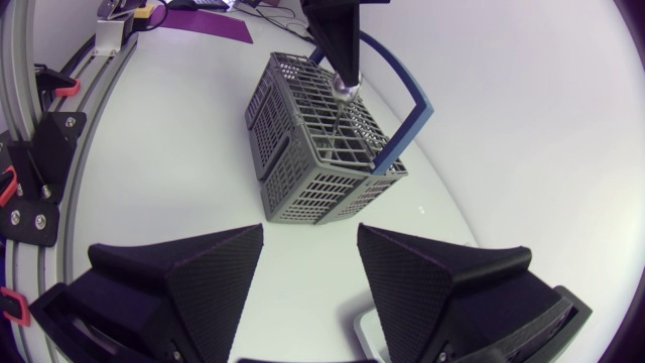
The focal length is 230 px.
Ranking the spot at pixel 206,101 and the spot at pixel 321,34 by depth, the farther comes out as the spot at pixel 206,101.
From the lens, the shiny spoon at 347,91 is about 19.8 cm away.
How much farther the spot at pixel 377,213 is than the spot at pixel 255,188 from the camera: 10.0 cm.
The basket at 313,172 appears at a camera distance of 20.3 cm.
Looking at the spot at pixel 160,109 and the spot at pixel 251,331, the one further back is the spot at pixel 160,109.
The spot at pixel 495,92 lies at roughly 53.4 cm from the camera.
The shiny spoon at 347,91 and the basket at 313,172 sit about 8.0 cm from each other.
